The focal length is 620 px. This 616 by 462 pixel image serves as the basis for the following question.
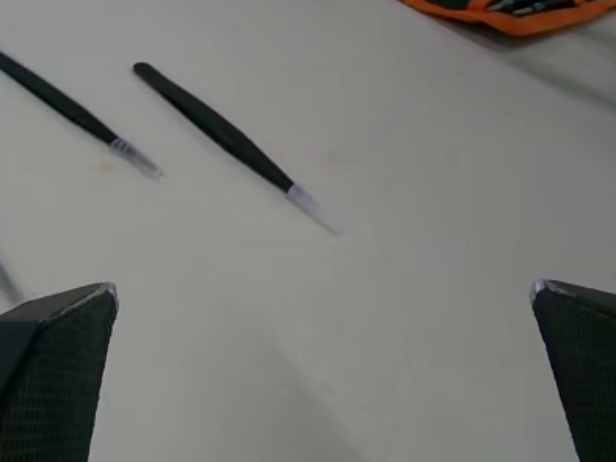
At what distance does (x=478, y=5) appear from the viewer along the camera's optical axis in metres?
0.344

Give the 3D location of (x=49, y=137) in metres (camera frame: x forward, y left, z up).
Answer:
(0.223, 0.095, 0.035)

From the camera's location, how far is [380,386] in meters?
0.167

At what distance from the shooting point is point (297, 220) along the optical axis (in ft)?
0.692

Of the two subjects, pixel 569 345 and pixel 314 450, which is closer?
pixel 569 345

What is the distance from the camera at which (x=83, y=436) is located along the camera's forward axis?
0.277 ft

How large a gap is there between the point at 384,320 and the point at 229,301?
4.6cm

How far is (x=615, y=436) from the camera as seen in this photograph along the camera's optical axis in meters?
0.081

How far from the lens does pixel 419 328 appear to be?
18.4 centimetres

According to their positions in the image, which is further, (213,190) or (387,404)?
(213,190)

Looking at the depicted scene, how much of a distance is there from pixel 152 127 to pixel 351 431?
141mm

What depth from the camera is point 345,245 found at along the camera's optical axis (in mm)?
205

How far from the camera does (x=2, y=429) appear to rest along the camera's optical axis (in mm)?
60

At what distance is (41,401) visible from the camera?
6.9cm

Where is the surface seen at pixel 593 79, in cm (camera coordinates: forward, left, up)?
(32.7, -14.7, 7.9)

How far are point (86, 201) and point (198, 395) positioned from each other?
0.272 feet

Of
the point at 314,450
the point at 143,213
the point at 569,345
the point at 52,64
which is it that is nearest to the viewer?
the point at 569,345

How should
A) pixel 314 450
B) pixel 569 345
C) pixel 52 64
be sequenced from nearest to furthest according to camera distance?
pixel 569 345, pixel 314 450, pixel 52 64

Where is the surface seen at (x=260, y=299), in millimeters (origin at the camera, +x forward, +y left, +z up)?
(182, 14, -20)

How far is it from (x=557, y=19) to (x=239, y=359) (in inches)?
11.58

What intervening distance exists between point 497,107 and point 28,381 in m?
0.264

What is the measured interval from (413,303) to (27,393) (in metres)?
0.140
